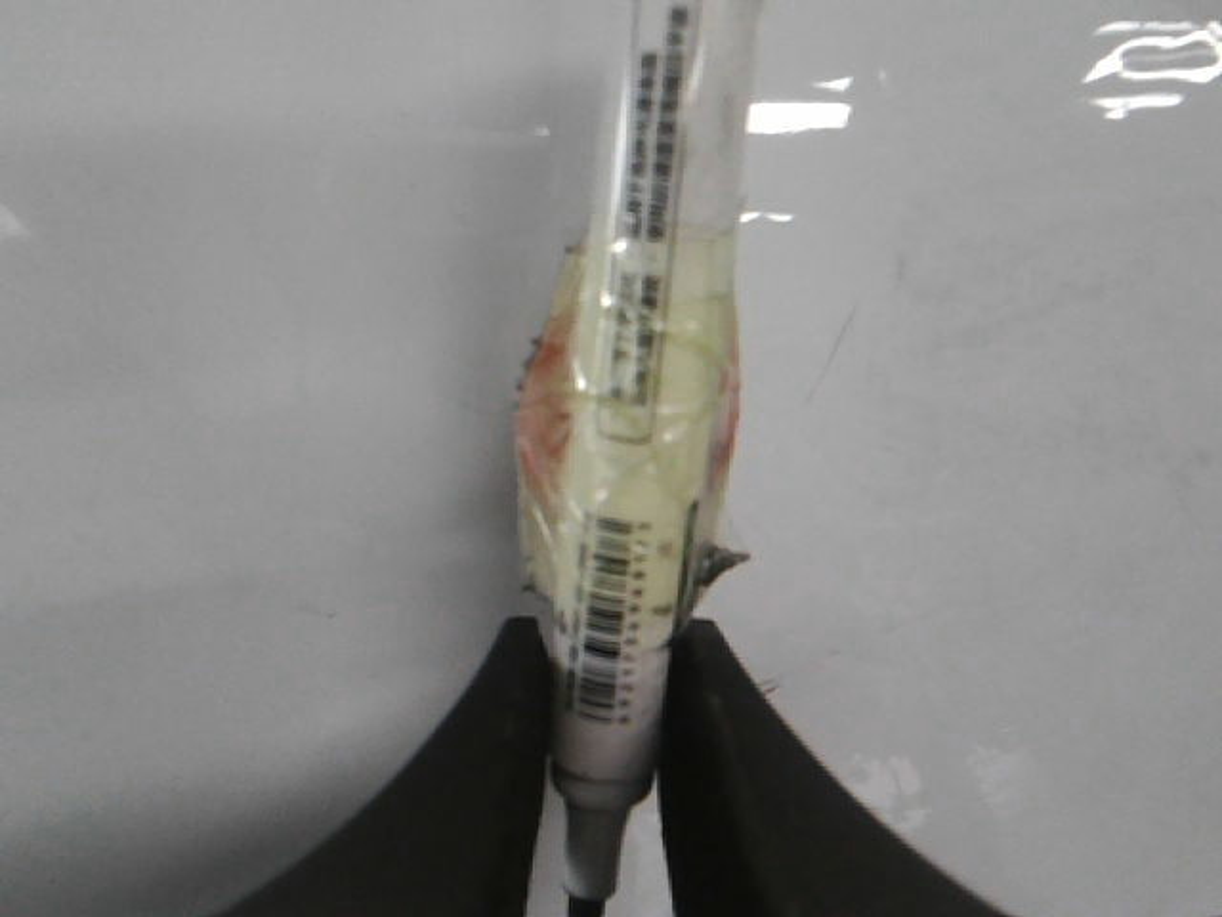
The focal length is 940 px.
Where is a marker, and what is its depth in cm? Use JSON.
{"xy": [631, 386], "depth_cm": 9.4}
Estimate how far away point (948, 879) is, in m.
0.066
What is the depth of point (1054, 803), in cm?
16.9
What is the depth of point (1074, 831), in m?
0.172
